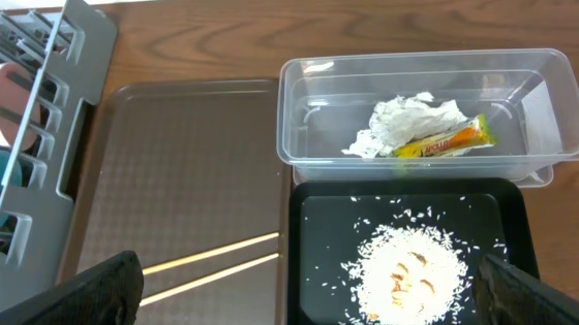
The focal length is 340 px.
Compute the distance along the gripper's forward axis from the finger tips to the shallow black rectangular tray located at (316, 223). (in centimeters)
28.5 centimeters
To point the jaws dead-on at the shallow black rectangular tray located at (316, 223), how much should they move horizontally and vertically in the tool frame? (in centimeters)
right by 1.6 centimeters, down by 18.2 centimeters
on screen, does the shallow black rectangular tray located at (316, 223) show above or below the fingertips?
above
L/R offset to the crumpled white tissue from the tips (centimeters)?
right by 13.7 centimeters
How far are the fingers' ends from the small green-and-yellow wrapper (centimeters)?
38.1 centimeters
